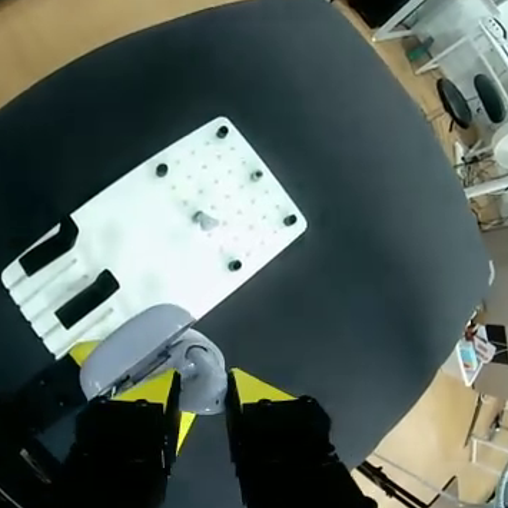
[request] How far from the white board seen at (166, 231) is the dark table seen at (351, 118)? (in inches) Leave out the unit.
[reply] 12.1
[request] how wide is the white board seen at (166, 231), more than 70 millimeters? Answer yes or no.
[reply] yes
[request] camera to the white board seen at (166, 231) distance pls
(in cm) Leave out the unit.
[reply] 29.3
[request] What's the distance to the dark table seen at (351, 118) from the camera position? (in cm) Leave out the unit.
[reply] 36.6
